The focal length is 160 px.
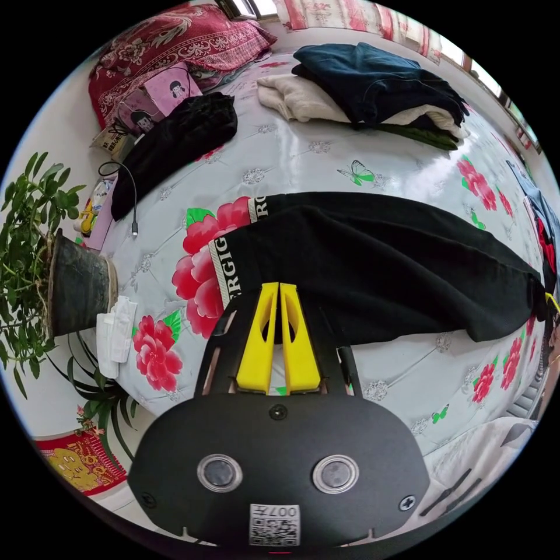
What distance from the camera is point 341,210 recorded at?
0.619ft

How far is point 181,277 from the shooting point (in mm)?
222

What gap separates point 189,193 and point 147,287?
0.602 feet

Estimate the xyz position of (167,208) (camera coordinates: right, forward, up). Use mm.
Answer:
(-218, 246, 144)

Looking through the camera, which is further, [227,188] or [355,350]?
[227,188]

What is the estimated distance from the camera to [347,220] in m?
0.185

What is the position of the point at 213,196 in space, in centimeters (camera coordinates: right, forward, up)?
(-11.1, 22.8, 14.1)

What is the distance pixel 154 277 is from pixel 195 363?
16.3 centimetres

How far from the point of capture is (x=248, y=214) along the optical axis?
8.37 inches

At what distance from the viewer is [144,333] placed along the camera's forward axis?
22.9 centimetres

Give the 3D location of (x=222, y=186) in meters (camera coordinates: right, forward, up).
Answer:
(-0.097, 0.228, 0.159)

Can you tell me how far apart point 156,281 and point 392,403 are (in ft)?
1.340

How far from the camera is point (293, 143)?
218 mm

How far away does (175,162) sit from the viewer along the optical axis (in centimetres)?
24.0

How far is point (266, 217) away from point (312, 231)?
58mm

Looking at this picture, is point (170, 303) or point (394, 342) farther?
point (170, 303)

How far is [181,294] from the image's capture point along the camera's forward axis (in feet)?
0.721

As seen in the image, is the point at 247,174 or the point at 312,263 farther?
the point at 247,174

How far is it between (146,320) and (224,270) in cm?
20.1

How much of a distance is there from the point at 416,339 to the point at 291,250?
0.198 metres

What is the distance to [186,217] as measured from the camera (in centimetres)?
23.3
